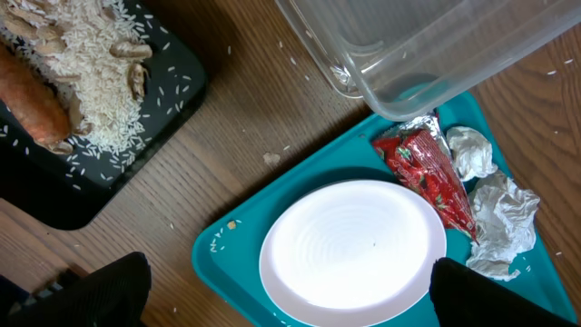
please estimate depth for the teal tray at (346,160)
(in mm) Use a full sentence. Relative to the camera, the teal tray at (346,160) sits at a depth of 270 millimeters.
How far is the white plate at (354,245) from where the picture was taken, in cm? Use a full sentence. The white plate at (354,245) appears at a camera distance of 30.3 centimeters.
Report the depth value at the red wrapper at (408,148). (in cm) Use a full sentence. From the viewpoint of this photo, the red wrapper at (408,148) is 24.2 centimeters away.
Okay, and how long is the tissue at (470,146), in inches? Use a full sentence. At full length, the tissue at (470,146) measures close to 1.7 inches.
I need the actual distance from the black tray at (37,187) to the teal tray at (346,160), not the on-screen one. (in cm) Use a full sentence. A straight line from the black tray at (37,187) to the teal tray at (346,160) would be 26.8 centimeters long.
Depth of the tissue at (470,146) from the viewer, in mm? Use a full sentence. From the viewpoint of this photo, the tissue at (470,146) is 246 millimeters away.
